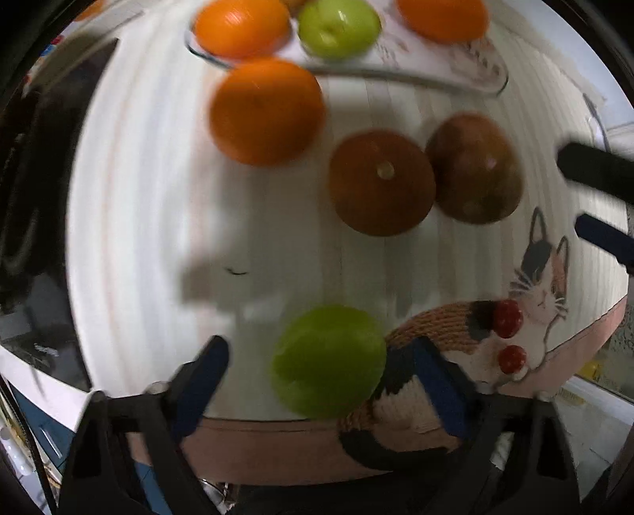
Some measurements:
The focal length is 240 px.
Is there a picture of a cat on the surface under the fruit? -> Yes, a cat is pictured towards the lower right of the surface.
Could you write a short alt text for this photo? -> A gripper's view of assorted round fruit on a pale striped surface decorated with an animal, with more fruit on a dish at the top.
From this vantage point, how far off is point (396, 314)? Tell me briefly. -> Roughly 144 millimeters.
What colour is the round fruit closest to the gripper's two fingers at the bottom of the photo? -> Bright green
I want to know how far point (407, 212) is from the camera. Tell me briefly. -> Roughly 95 millimeters.
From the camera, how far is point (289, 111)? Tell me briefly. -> Looks like 92 millimeters.
